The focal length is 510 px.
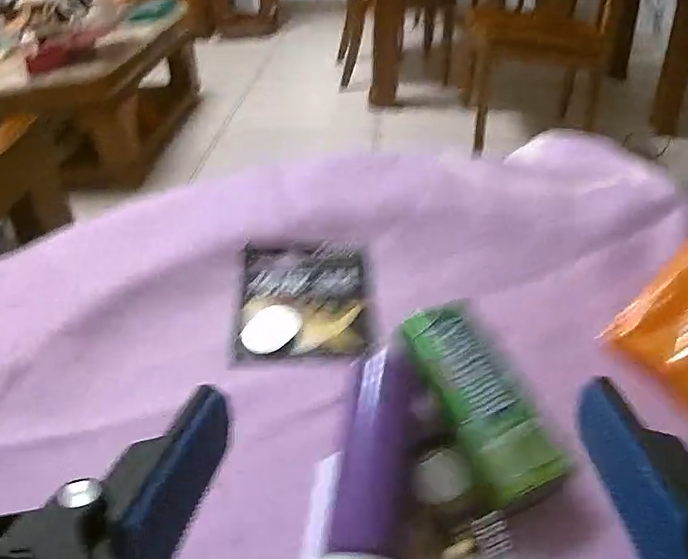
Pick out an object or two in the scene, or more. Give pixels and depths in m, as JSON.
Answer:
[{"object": "purple-clothed table", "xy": [103, 364], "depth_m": 0.197}, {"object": "purple tube", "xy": [363, 472], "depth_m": 0.142}, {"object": "green carton", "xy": [483, 397], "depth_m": 0.157}]

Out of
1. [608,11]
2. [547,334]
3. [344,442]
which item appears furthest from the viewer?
[608,11]

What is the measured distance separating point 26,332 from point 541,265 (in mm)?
246

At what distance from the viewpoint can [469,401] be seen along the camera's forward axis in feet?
0.515

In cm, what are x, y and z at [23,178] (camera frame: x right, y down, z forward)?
(-59.8, -17.4, 79.8)

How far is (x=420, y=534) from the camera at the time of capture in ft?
0.478

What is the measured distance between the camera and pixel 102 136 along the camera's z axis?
59.78 inches

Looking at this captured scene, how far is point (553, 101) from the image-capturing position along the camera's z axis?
210.6 cm

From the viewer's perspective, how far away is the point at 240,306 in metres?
0.218

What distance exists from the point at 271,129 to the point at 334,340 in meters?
1.865

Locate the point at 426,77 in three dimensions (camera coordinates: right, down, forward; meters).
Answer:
(0.381, -0.966, 2.292)

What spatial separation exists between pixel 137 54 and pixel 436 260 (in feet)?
5.447

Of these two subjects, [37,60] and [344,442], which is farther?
[37,60]

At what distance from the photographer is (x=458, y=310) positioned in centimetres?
18.7

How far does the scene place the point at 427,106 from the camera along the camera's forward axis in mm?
2062

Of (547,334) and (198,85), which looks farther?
(198,85)

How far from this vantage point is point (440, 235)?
0.798 ft

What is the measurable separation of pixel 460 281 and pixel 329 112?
193.6 centimetres
